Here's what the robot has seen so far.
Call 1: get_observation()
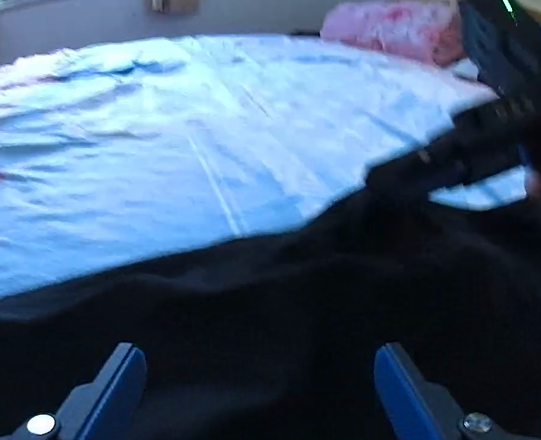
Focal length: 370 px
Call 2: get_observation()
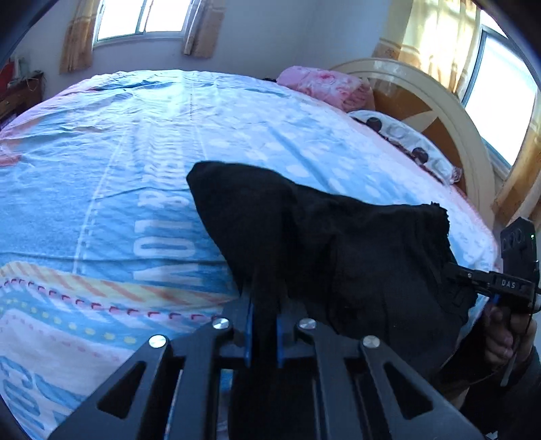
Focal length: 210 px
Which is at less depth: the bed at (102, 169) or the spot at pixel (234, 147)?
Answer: bed at (102, 169)
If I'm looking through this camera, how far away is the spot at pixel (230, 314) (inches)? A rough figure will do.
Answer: 3
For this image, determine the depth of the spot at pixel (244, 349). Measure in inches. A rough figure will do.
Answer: 3
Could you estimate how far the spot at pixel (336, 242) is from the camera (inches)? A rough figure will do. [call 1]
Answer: 9
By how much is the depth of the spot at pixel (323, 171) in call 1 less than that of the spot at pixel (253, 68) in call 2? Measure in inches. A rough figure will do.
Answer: 54
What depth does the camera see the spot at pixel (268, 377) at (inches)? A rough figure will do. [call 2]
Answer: 3
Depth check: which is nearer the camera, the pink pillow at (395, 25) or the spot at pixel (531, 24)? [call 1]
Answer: spot at pixel (531, 24)
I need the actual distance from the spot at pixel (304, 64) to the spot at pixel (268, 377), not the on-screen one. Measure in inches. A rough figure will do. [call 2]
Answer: 97
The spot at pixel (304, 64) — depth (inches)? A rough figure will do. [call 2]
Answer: 65
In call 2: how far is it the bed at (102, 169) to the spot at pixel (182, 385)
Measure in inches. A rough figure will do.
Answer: 9
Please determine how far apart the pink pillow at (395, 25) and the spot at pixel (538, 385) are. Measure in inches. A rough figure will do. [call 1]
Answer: 55
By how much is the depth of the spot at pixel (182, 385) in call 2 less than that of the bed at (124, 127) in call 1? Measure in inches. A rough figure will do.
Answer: 15
